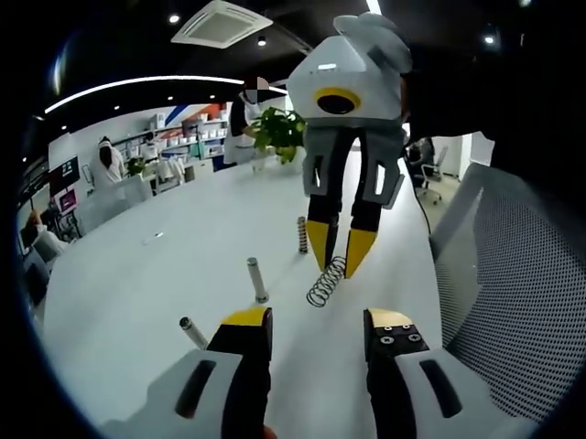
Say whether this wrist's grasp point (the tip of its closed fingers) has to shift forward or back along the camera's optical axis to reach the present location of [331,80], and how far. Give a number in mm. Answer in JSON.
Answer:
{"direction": "back", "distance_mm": 31}

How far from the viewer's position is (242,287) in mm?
235

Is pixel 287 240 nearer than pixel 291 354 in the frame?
No

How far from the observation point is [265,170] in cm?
104.0

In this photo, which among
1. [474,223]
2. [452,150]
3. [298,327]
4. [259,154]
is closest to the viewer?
[298,327]

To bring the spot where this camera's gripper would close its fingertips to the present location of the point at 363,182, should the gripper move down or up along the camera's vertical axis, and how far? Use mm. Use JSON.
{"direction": "up", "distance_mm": 92}

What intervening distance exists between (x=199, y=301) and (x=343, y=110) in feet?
0.846

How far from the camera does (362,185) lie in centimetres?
14.5

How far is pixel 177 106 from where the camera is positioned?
2844 mm

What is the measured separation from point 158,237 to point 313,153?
442 mm

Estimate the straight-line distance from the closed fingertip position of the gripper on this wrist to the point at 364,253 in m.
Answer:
0.062

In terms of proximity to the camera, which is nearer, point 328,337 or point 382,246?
point 328,337

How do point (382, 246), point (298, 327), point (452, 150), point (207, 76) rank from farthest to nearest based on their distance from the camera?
point (452, 150) > point (207, 76) > point (382, 246) > point (298, 327)

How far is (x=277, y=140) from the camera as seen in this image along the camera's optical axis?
0.752m

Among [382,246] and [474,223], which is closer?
[474,223]

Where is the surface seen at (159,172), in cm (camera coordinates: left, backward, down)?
(181.5, -177.2, -64.4)

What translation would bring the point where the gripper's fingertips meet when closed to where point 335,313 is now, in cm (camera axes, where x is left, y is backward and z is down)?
(-2.6, -8.0, 3.8)

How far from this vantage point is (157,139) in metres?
2.622

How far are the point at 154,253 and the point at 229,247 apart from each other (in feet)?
0.594

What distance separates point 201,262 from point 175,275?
5.3 centimetres

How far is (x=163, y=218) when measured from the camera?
19.13 inches

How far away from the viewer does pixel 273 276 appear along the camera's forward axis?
255 mm

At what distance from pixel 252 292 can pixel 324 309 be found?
0.094 metres

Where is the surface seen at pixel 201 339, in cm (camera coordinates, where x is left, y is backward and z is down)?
(9.5, -13.1, 10.2)

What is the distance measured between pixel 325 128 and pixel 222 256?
0.259 m

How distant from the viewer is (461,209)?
0.804 feet

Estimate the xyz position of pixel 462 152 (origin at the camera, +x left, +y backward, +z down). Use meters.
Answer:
(-3.717, -3.306, -1.760)
